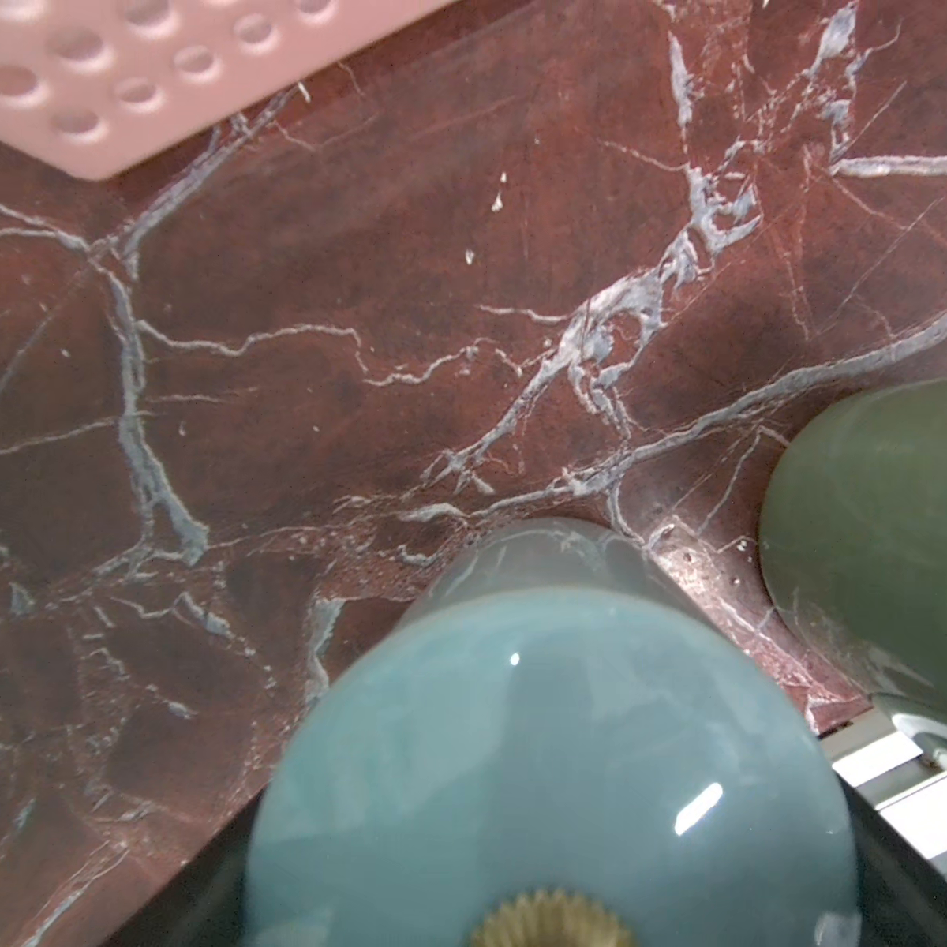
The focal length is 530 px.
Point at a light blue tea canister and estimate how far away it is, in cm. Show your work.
Pixel: (451, 791)
Edge pixels: (297, 733), (810, 733)
Span in pixels = 810 − 297 = 513 px
Real span ≈ 6.5 cm
Distance = focal length × real span / span in pixels = 530 × 6.5 / 513 = 6.7 cm
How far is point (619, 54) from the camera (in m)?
0.143
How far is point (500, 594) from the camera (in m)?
0.067
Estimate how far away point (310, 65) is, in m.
0.132
